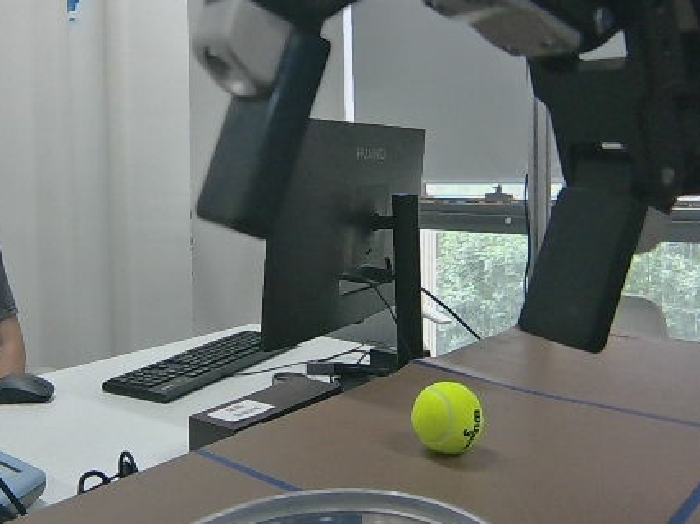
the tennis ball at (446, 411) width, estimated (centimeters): 6.7
